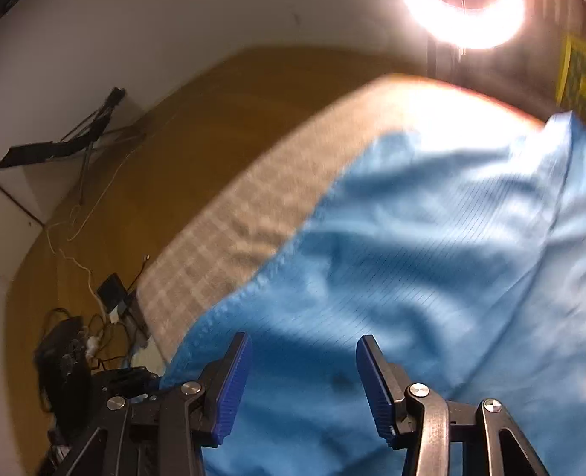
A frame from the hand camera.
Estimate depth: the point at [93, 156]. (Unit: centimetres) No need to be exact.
177 cm
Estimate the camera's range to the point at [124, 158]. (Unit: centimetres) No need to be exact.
155 cm
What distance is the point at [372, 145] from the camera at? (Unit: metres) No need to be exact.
0.34 m
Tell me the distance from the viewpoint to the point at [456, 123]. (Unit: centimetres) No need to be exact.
34 cm
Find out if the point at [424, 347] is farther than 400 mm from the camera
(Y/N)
N
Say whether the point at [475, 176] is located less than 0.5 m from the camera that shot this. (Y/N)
Y
